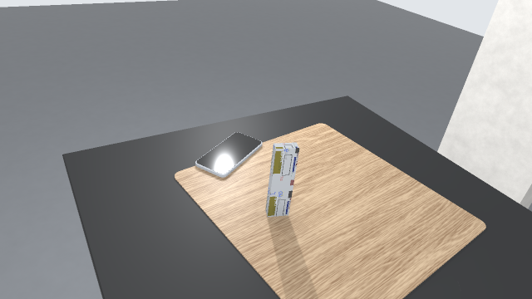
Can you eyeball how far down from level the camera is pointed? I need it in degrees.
33°
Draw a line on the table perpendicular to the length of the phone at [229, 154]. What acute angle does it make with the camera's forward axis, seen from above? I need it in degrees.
60°
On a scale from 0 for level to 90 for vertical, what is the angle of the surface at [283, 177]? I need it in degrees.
90°
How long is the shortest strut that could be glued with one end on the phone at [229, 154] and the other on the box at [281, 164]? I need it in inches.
4 inches
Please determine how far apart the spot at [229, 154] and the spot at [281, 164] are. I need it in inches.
8 inches
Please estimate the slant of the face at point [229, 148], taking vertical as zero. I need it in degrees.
90°
